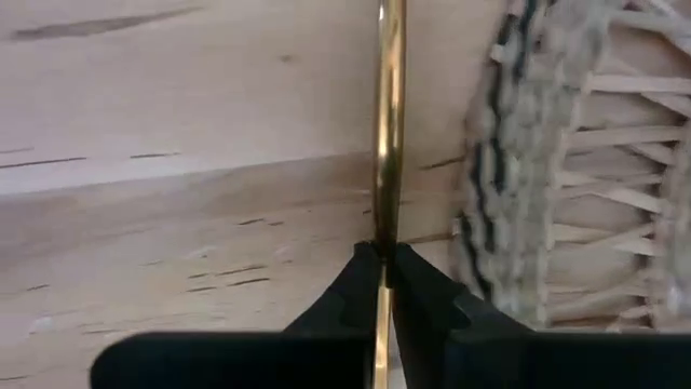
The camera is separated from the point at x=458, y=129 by 10.7 centimeters.
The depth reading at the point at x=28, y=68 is 10.7 centimeters.
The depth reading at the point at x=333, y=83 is 10.5 centimeters.
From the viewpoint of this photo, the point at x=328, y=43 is 10.3 centimeters away.
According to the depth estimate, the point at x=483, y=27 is 10.1 centimeters from the camera.
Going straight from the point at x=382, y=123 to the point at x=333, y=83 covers 2.1 centimeters.
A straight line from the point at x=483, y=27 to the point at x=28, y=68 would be 13.8 centimeters long.
